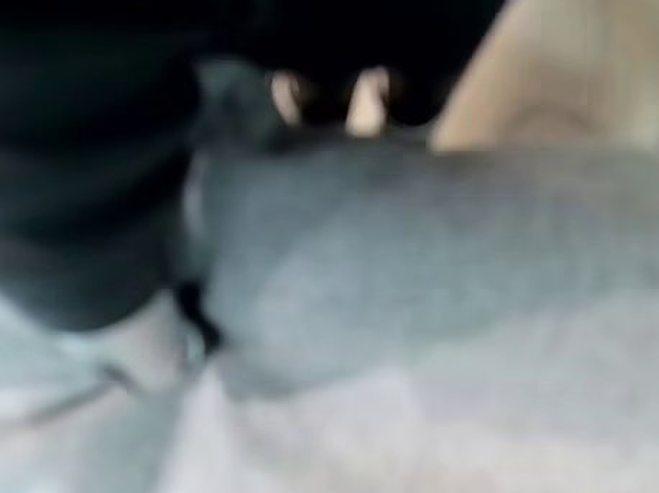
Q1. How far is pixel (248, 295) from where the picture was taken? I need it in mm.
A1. 100mm

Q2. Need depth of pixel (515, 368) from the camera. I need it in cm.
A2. 9.1cm

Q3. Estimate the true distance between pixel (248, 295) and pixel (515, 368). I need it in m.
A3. 0.057m

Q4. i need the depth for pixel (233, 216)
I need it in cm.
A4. 10.6cm

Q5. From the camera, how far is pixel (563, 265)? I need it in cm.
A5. 9.4cm

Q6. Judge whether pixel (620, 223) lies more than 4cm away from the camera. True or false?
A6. True

